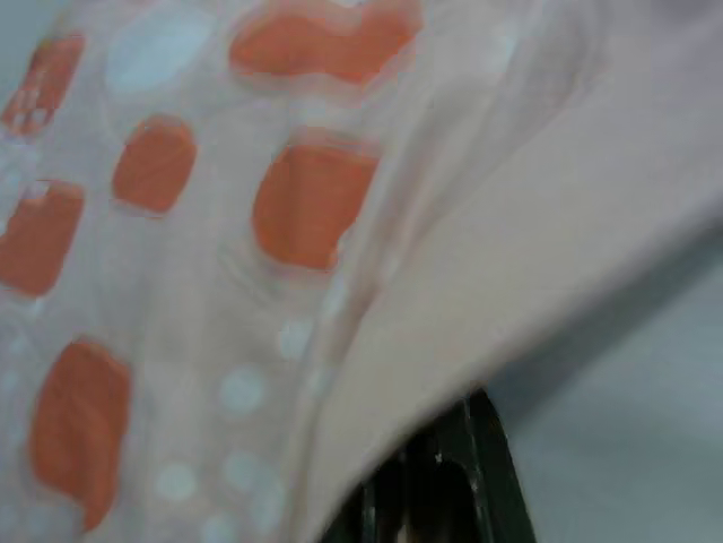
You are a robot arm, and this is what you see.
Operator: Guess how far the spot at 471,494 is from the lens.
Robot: The camera is 2.5in from the spot at 471,494.
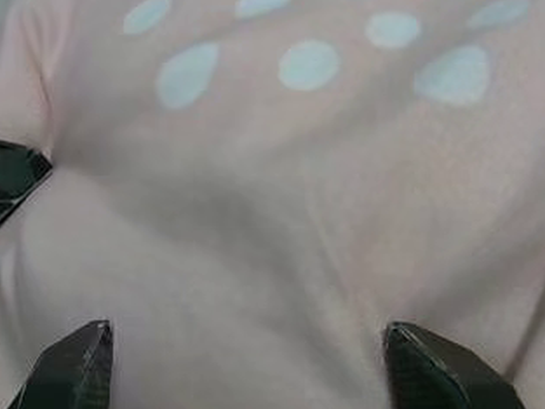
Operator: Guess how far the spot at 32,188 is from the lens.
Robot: The camera is 6.3in from the spot at 32,188.
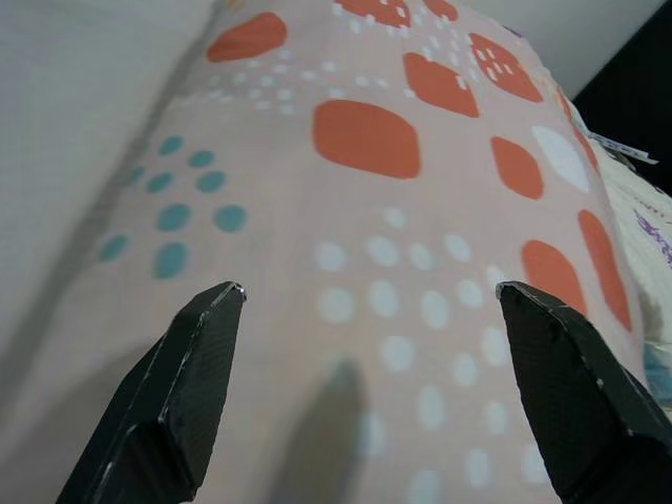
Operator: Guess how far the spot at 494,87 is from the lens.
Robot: The camera is 11.8in from the spot at 494,87.
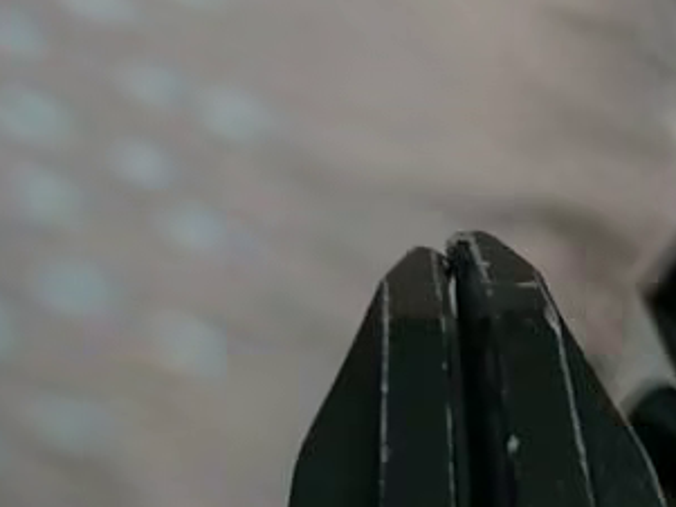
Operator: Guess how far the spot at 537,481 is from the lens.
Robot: The camera is 2.8in from the spot at 537,481.
